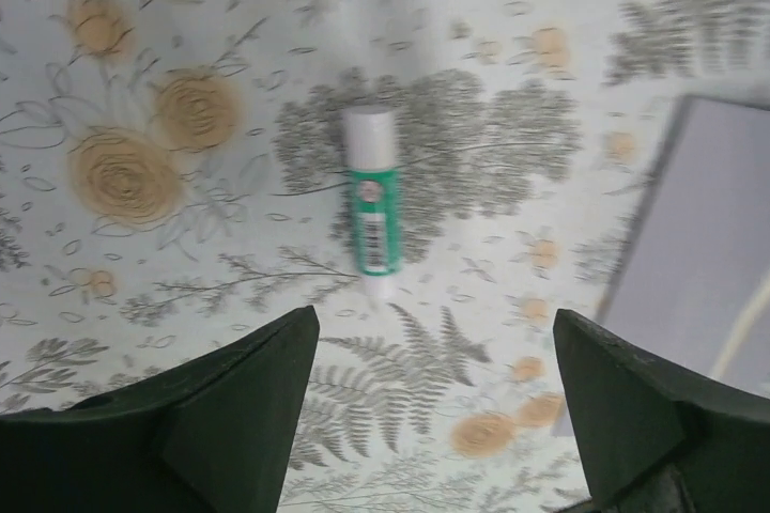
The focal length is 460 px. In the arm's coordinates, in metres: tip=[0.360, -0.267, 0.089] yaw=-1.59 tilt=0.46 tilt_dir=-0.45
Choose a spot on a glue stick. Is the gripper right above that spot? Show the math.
Glue stick: at (369, 128)
Going straight down, the gripper lands at: (402, 231)
Error right in the image ≈ -0.013 m
Error up in the image ≈ 0.050 m
Image right, in the arm's axes = (cos(yaw), sin(yaw)) = (cos(-1.59), sin(-1.59)) = (-0.019, -1.000)
Image up, in the arm's axes = (-sin(yaw), cos(yaw)) = (1.000, -0.019)
Move = error right × image right + error up × image up = -0.013 × (-0.019, -1.000) + 0.050 × (1.000, -0.019) = (0.050, 0.012) m
Target = tip + move = (0.360, -0.267) + (0.050, 0.012) = (0.410, -0.255) m
Length of the move = √(0.050² + 0.012²) = 0.051 m
Lined up (within 0.02 m)? 0.051 ≥ 0.02, so no
